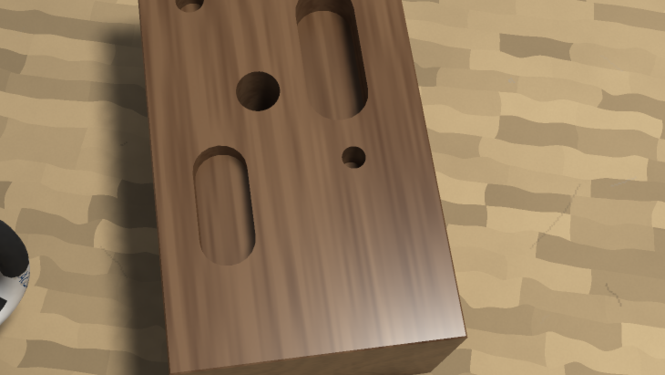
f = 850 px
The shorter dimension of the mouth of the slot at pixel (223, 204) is 1.7 centimeters.
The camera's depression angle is 69 degrees.
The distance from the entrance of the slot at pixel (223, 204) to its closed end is 0.7 centimeters.
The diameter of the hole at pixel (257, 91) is 1.4 centimeters.
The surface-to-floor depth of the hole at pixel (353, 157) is 1.3 centimeters.
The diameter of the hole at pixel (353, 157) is 0.7 centimeters.
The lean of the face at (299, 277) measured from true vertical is 90 degrees.
